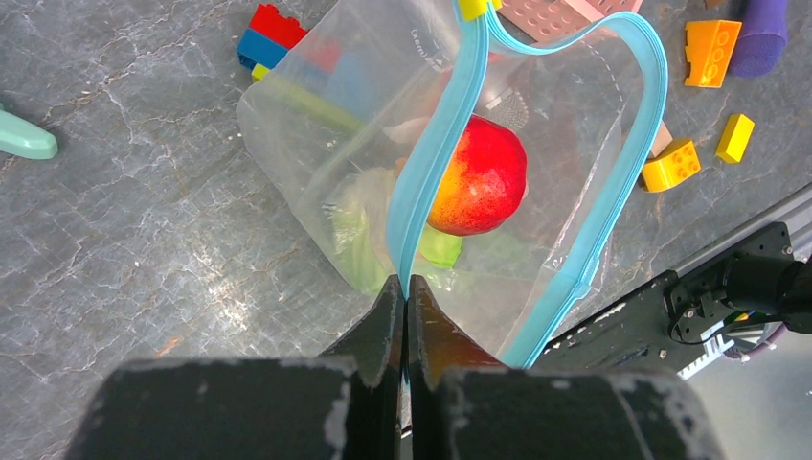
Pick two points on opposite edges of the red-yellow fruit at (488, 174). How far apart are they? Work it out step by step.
True size ~ 6.6 cm
Opposite edges: (462, 236), (508, 130)
Size in the image = sqrt((508 - 462)**2 + (236 - 130)**2) = 116 px
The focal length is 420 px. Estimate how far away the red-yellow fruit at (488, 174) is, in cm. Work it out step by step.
Distance = focal length * true size / size in the image = 420 * 6.6 / 116 = 23.9 cm
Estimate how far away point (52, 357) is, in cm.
29.2
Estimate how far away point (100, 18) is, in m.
0.29
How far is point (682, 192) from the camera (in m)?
0.46
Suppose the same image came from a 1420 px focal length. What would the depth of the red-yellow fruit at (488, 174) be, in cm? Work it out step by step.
Distance = focal length * true size / size in the image = 1420 * 6.6 / 116 = 80.8 cm
